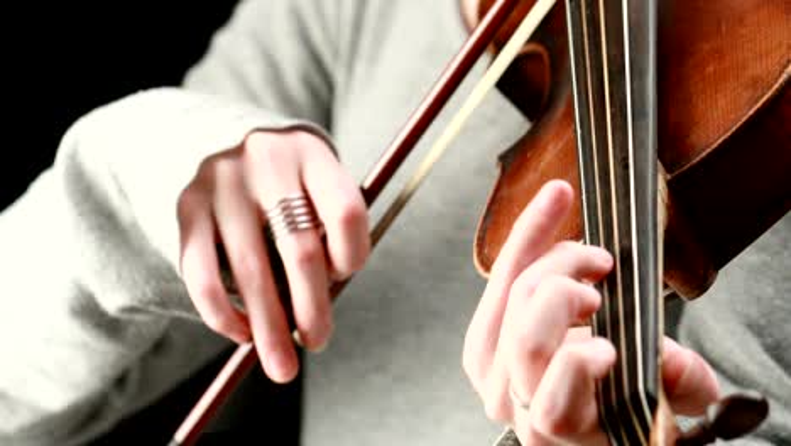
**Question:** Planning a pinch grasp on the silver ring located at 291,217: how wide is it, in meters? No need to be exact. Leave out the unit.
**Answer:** 0.02

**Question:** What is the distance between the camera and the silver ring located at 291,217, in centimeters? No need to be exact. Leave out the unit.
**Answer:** 80

